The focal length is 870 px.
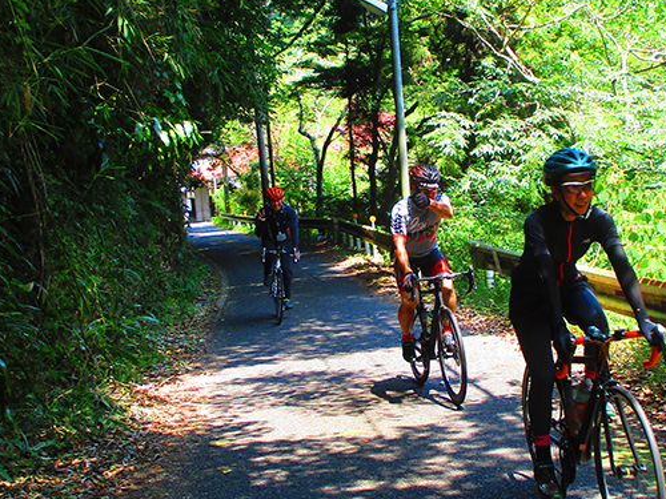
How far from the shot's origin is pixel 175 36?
819cm

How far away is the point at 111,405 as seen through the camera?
808cm

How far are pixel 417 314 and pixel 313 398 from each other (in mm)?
1301

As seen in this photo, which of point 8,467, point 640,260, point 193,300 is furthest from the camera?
point 193,300

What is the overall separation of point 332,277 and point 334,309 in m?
6.03

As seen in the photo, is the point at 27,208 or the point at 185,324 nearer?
the point at 27,208

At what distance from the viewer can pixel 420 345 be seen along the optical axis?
28.1ft

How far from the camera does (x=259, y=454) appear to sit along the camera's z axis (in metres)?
6.87

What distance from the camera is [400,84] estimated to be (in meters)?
17.0

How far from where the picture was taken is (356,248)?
27098 millimetres

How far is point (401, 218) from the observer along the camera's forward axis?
807 cm

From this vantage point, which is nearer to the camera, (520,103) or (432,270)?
(432,270)

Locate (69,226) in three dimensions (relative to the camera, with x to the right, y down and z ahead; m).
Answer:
(-2.56, -0.22, 8.70)

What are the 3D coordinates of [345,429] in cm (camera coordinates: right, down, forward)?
(11, 149, 729)

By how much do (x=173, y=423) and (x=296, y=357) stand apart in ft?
10.0

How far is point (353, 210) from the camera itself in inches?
1302

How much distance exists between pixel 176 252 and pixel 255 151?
124 ft

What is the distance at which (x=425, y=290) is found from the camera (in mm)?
8186

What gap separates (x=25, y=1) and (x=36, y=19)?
69cm

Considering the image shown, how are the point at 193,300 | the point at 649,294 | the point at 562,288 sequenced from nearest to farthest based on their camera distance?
the point at 562,288, the point at 649,294, the point at 193,300

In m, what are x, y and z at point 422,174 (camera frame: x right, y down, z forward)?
(0.81, -0.67, 7.75)

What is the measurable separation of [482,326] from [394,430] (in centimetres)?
485

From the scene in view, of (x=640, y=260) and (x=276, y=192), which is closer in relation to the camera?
(x=640, y=260)
